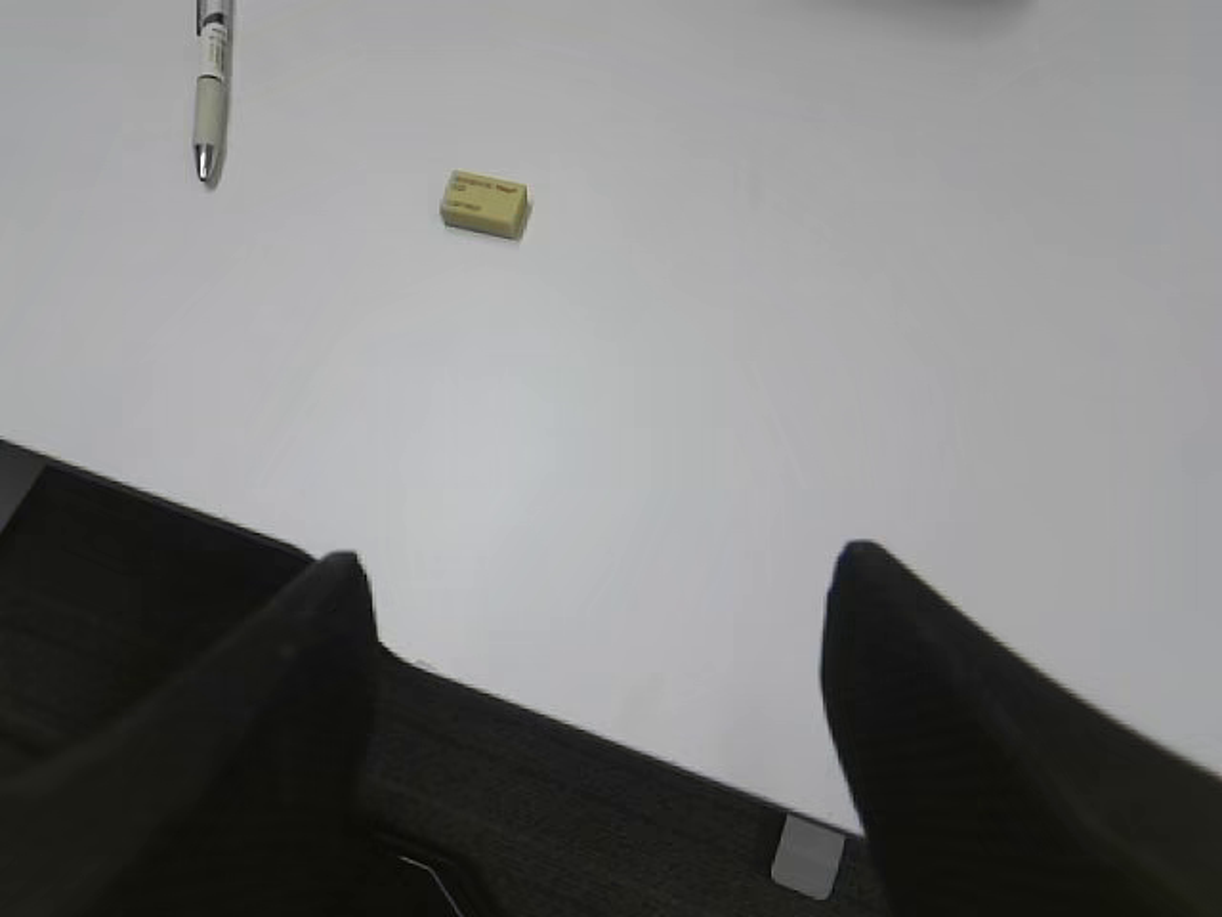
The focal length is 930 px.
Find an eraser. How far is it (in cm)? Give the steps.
Location: (485, 205)
Opposite edges: (445, 196), (525, 213)
Apparent size = √((525 − 445)² + (213 − 196)²) = 82 px
Actual size ≈ 3.4 cm
Depth = focal length × actual size / apparent size = 930 × 3.4 / 82 = 38.6 cm
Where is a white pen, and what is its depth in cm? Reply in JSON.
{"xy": [210, 90], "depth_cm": 41.3}
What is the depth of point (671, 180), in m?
0.401
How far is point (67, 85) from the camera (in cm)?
42.4
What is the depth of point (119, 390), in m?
0.357
